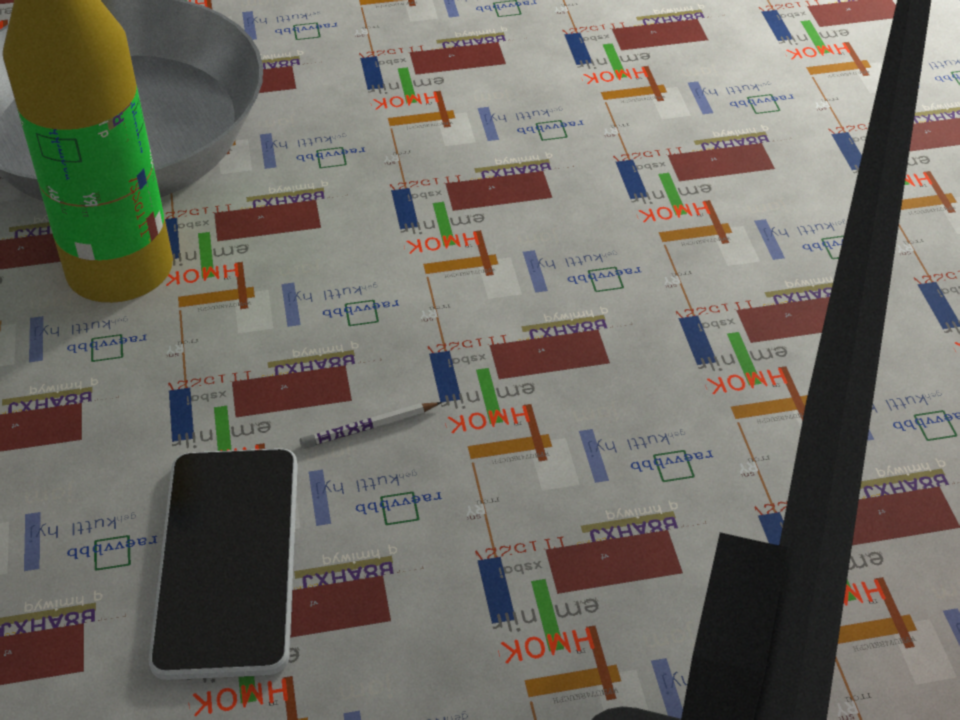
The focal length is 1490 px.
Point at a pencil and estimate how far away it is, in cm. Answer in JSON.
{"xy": [366, 424], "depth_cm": 94.8}
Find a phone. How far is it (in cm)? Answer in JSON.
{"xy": [226, 566], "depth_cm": 87.0}
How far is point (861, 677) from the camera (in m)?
0.826
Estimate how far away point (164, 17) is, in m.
1.220
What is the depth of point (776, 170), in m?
1.130
